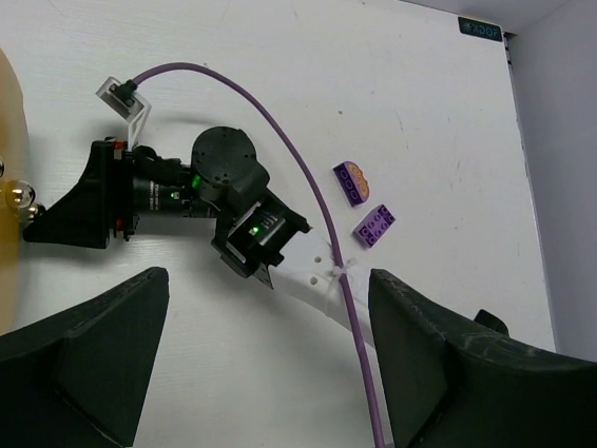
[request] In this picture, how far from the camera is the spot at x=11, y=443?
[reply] 6.5 centimetres
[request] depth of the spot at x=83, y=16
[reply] 49.6 centimetres
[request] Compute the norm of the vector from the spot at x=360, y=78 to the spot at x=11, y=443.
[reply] 66.2 centimetres
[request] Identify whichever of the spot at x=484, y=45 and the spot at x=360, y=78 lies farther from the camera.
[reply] the spot at x=484, y=45
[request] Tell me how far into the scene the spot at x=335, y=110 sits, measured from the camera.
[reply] 62.7 centimetres
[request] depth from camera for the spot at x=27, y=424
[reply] 6.7 centimetres
